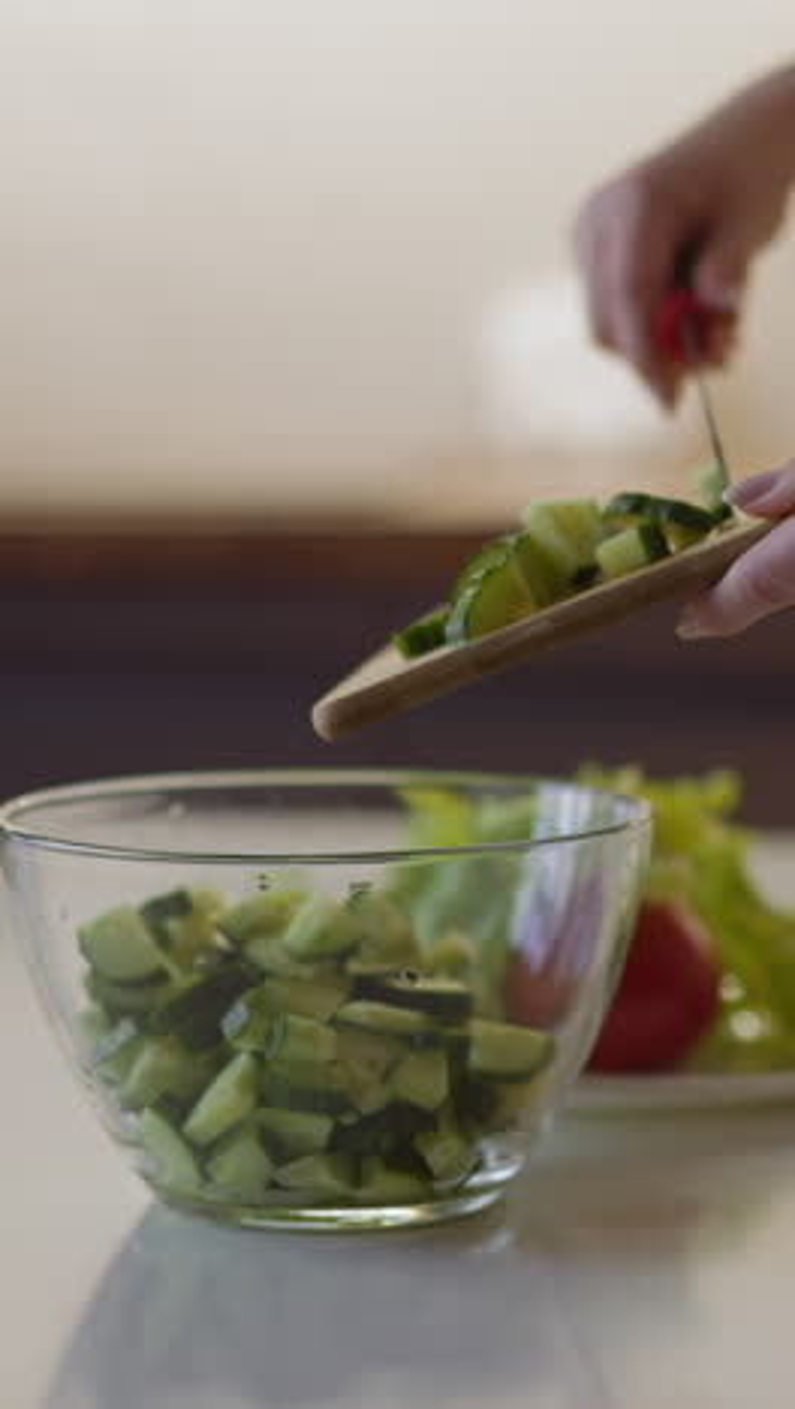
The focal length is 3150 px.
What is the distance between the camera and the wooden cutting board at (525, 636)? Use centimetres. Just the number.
97.6
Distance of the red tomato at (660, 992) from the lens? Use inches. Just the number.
46.6
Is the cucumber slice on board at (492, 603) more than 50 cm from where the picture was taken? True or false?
True
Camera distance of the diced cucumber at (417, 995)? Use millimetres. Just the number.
975
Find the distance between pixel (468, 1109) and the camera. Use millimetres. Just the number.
988
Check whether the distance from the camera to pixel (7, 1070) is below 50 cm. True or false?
False
